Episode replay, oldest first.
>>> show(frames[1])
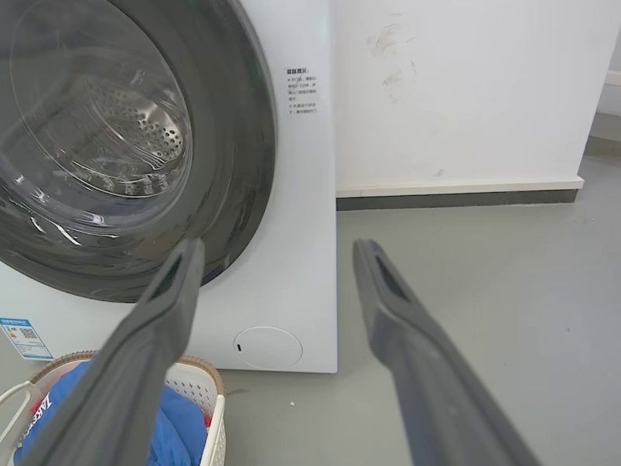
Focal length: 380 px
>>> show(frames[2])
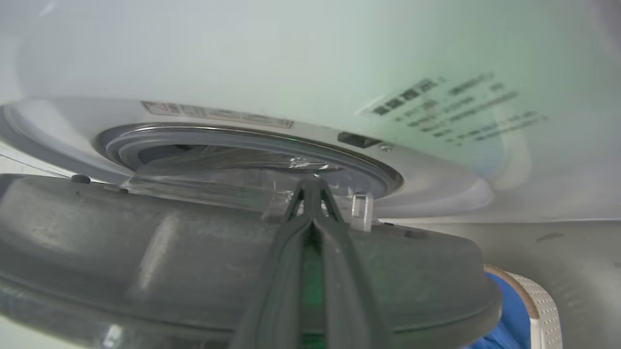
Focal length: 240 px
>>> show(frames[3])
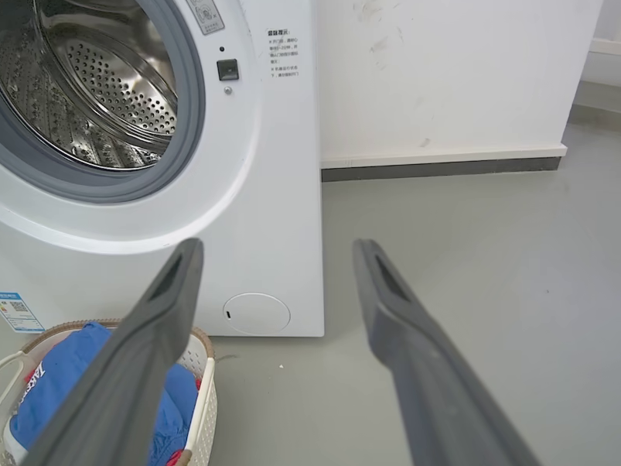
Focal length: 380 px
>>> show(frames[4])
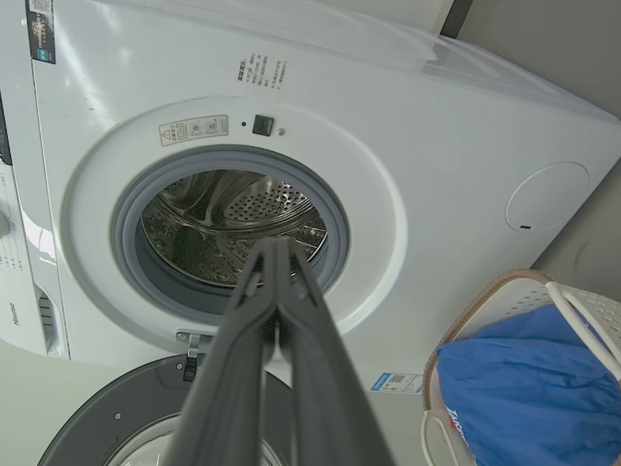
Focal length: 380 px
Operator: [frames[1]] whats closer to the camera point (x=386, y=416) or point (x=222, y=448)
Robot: point (x=222, y=448)
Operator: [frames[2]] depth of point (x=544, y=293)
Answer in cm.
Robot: 36.0 centimetres
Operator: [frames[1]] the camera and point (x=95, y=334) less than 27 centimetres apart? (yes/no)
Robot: no
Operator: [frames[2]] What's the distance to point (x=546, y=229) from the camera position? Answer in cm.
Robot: 41.0 centimetres
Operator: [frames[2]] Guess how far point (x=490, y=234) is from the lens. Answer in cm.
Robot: 47.6 centimetres
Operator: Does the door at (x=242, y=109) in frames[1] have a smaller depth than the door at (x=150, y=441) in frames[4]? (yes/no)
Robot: yes
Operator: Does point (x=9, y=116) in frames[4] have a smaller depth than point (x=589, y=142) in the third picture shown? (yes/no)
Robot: yes
